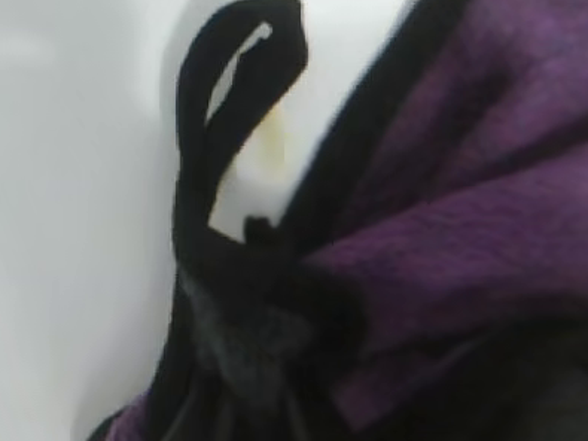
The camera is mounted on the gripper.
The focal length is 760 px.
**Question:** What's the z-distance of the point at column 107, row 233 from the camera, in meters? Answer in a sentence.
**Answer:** The camera sees the point at column 107, row 233 at a depth of 0.134 meters.

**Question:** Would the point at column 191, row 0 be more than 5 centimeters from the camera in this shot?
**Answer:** yes

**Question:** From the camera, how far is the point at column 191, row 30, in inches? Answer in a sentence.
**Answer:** The point at column 191, row 30 appears at a camera distance of 5.1 inches.

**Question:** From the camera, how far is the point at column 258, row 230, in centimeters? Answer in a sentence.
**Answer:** The estimated depth of the point at column 258, row 230 from the camera is 14.0 centimeters.

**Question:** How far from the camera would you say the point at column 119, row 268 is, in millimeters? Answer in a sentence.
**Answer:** The distance from the camera to the point at column 119, row 268 is 134 millimeters.

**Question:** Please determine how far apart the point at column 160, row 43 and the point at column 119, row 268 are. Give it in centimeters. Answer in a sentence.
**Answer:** The Euclidean distance from the point at column 160, row 43 to the point at column 119, row 268 measures 4.0 centimeters.

